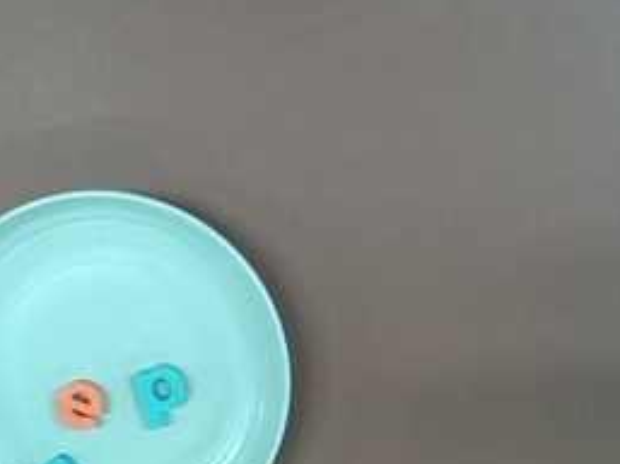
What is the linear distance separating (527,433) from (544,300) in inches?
2.86

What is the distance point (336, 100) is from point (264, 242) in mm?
85

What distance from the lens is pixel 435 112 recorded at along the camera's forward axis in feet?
1.641

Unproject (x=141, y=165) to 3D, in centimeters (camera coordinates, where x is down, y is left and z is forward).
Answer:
(-3.6, 9.1, 49.4)

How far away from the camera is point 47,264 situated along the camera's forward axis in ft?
1.598

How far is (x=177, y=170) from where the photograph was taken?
0.495m

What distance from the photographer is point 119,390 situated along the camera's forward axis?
1.633 feet

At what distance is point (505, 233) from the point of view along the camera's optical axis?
0.508m

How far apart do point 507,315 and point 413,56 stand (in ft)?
0.481

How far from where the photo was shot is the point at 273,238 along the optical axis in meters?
0.501

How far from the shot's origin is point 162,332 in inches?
19.52

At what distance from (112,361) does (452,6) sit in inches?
10.27

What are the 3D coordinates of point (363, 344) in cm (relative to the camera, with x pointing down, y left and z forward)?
(6.0, -2.7, 50.8)

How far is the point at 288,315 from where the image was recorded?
0.505 meters

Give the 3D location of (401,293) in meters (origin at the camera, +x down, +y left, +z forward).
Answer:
(0.033, -0.048, 0.507)

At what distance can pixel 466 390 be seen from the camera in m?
0.513
